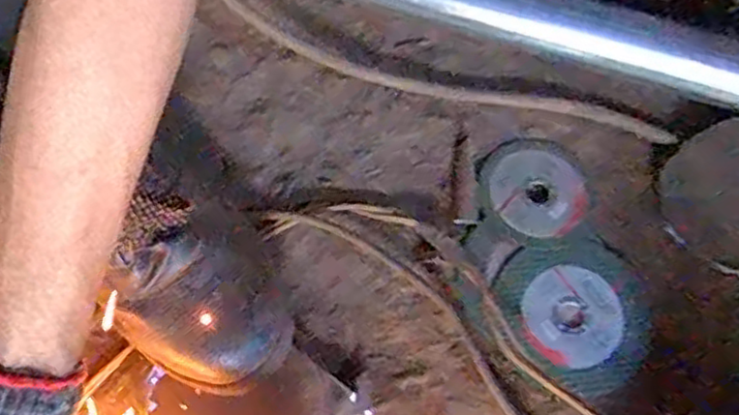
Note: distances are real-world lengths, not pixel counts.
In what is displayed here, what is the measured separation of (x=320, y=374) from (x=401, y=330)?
66mm

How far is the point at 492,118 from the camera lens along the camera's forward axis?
53.6 centimetres

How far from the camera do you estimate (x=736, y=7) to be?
56.6 cm

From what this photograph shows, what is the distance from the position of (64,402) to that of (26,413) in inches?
0.58

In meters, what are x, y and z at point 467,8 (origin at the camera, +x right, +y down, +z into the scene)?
(0.069, -0.142, 0.511)

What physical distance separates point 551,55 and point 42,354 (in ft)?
1.359

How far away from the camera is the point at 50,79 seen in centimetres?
24.3

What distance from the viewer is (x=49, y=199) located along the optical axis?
10.02 inches

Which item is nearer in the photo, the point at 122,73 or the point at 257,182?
the point at 122,73

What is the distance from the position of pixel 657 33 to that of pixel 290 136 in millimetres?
272

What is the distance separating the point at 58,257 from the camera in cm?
26.0

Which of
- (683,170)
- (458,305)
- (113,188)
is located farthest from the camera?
(683,170)

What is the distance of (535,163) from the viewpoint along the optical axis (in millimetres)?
525

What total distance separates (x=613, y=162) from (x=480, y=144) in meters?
0.098

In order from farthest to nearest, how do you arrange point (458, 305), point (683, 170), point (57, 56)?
point (683, 170) → point (458, 305) → point (57, 56)

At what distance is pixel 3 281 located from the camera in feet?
0.868

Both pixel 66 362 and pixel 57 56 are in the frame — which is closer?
pixel 57 56

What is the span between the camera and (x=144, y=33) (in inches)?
9.68

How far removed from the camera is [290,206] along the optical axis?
498 mm

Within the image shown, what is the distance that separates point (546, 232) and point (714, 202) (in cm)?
12.5

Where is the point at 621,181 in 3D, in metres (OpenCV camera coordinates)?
(0.181, -0.019, 0.531)

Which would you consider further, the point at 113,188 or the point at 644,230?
the point at 644,230

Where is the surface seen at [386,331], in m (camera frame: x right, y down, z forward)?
(0.011, 0.085, 0.483)
